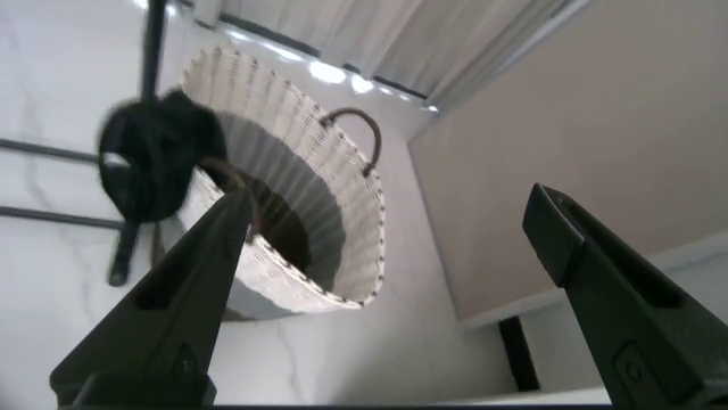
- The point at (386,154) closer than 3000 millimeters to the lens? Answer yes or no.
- Yes
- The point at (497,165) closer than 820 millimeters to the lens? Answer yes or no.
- No
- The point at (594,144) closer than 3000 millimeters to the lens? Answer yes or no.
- Yes
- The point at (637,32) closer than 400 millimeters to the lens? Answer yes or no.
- No
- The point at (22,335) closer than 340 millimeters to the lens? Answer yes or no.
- No
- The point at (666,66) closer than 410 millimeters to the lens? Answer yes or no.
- No
